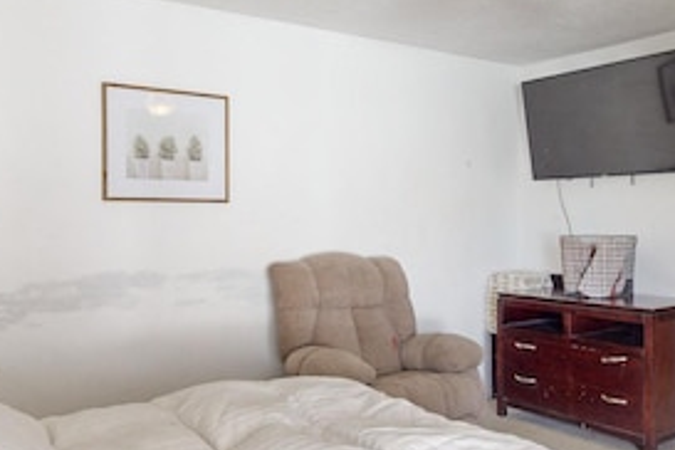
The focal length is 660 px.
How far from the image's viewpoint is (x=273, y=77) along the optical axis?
3705mm

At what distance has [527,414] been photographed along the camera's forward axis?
14.1 ft

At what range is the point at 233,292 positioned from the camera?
356 cm

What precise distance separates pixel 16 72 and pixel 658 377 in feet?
11.6

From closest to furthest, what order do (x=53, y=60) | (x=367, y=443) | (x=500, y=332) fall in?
(x=367, y=443), (x=53, y=60), (x=500, y=332)

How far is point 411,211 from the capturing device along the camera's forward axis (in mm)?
4266

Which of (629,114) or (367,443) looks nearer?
(367,443)

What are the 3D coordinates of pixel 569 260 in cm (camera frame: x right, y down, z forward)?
(150, 23, 417)

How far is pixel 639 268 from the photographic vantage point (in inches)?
163

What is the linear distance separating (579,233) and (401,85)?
1.60 meters

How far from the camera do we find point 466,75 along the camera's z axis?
14.9ft

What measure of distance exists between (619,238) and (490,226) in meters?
0.95

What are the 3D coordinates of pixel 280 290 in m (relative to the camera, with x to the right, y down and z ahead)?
(-0.30, 0.35, 3.56)

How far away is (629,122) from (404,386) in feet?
7.02

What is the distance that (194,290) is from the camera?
344 centimetres

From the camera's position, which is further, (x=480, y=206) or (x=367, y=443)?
(x=480, y=206)

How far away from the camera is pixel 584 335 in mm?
3892

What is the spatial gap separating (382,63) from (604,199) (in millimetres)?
1733

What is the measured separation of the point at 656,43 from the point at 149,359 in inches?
136

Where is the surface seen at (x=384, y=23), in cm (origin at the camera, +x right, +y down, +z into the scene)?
(28, -115, 375)

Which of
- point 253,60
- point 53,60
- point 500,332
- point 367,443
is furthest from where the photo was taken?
point 500,332

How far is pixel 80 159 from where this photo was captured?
314 centimetres

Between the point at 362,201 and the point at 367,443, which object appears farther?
the point at 362,201
